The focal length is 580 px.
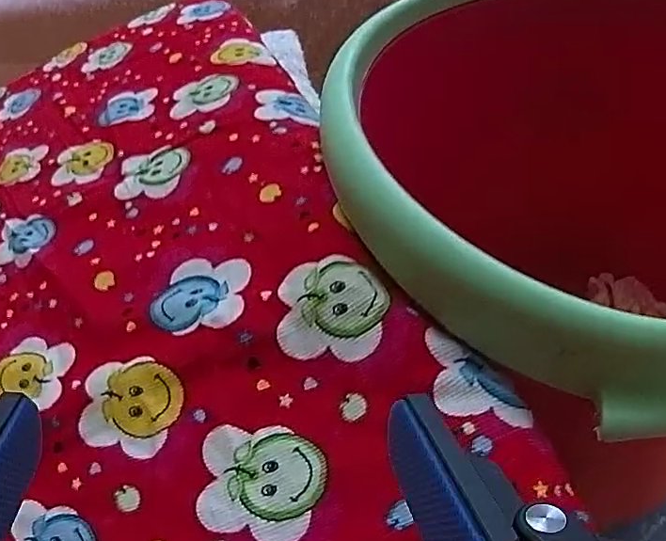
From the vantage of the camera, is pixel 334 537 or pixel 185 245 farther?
pixel 185 245

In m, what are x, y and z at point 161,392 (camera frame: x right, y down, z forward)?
(-0.055, 0.040, 0.180)

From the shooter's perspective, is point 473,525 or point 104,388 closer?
point 473,525

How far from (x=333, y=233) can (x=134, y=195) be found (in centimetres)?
10.6

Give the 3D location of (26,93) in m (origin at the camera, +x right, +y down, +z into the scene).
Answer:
(-0.216, -0.128, 0.363)

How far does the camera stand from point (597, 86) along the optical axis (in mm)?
306

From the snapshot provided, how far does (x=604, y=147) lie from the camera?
0.330 m

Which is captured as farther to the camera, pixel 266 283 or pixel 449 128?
pixel 449 128

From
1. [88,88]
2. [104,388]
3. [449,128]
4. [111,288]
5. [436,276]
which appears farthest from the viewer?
[88,88]

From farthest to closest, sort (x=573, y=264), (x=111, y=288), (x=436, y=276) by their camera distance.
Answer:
(x=573, y=264), (x=111, y=288), (x=436, y=276)

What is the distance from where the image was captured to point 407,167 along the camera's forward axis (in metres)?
0.281

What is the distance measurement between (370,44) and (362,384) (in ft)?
0.488

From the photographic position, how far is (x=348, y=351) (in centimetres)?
17.4

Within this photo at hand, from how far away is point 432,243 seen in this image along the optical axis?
0.161 m

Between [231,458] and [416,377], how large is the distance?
5.8 centimetres

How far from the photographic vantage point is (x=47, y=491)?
0.166 metres

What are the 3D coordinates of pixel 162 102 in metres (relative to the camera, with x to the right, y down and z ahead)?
(-0.091, -0.092, 0.297)

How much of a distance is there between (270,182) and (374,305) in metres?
0.079

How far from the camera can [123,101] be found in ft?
1.020

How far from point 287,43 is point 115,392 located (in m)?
0.329

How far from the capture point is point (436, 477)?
0.310 ft

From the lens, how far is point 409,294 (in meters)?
0.176

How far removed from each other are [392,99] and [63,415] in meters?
0.193
